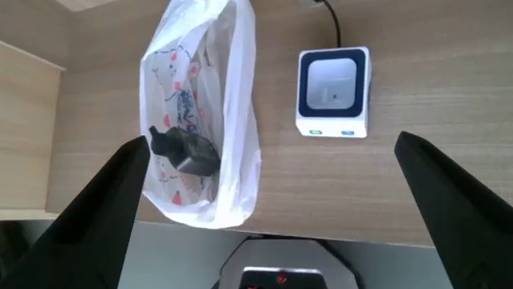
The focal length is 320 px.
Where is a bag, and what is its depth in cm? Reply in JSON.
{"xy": [198, 62], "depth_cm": 53.5}
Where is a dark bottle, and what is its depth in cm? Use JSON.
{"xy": [189, 151], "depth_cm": 45.1}
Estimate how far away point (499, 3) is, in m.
0.412
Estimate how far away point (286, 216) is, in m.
0.483
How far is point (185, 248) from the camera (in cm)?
137.8
